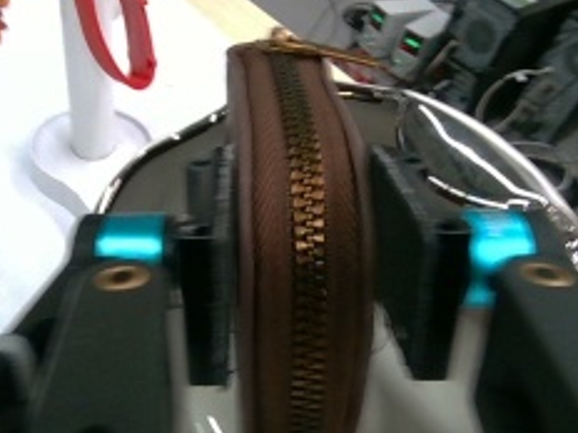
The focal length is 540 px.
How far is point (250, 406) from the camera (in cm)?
10.0
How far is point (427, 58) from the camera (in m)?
1.503
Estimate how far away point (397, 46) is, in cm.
160.9
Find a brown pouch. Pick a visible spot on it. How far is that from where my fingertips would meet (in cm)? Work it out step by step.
Where the fingertips would meet: pixel (301, 255), depth ≈ 11.2 cm
Brown pouch: pixel (305, 217), depth ≈ 9.7 cm
Ahead = object depth − fingertip depth = 9.7 − 11.2 = -1.5 cm
Right of the fingertips ≈ 0.0 cm
Down from the fingertips ≈ -0.8 cm
Distance = √(ahead² + right² + down²) = √((-1.5)² + 0.0² + (-0.8)²) = 1.7 cm
